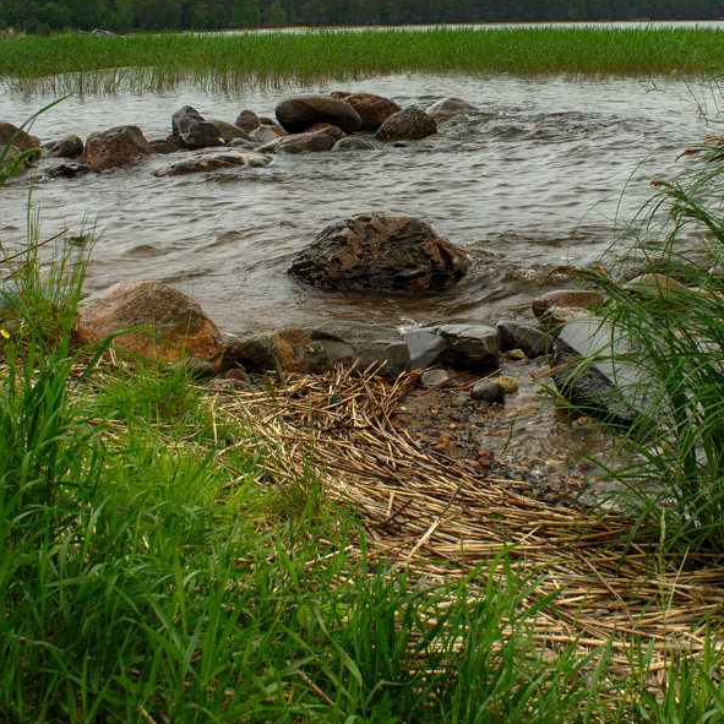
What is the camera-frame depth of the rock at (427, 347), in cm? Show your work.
Edges: (410, 357), (448, 344)
Physical size parallel to the image plane ≈ 20.6 cm
Size in the image = √((448 - 410)² + (357 - 344)²) = 40 px
Focal length ≈ 870 px
Depth = focal length × physical size / size in the image = 870 × 20.6 / 40 = 448.1 cm
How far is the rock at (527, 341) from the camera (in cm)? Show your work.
Edges: (497, 332), (552, 341)
Physical size parallel to the image plane ≈ 29.8 cm
Size in the image = √((552 - 497)² + (341 - 332)²) = 56 px
Depth = focal length × physical size / size in the image = 870 × 29.8 / 56 = 463.0 cm
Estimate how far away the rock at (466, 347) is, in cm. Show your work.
Edges: (431, 330), (499, 333)
Physical size parallel to the image plane ≈ 34.7 cm
Size in the image = √((499 - 431)² + (333 - 330)²) = 68 px
Depth = focal length × physical size / size in the image = 870 × 34.7 / 68 = 444.0 cm
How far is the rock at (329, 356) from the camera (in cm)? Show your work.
Edges: (297, 357), (355, 352)
Physical size parallel to the image plane ≈ 28.5 cm
Size in the image = √((355 - 297)² + (357 - 352)²) = 58 px
Depth = focal length × physical size / size in the image = 870 × 28.5 / 58 = 427.5 cm
